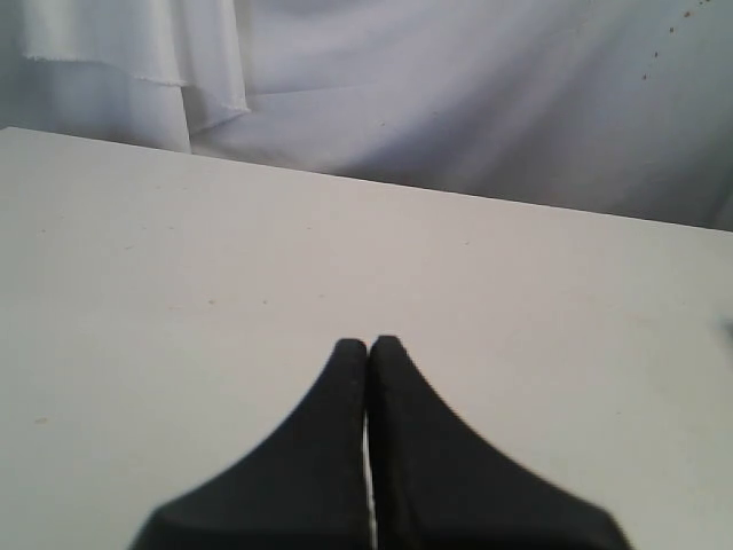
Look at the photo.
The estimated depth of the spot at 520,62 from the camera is 77.9 cm.
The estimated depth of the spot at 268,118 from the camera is 85.5 cm.
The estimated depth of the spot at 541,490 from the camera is 6.4 cm.
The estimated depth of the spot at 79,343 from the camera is 39.8 cm.
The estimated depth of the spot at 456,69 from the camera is 78.9 cm.
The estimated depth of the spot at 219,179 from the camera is 65.9 cm.
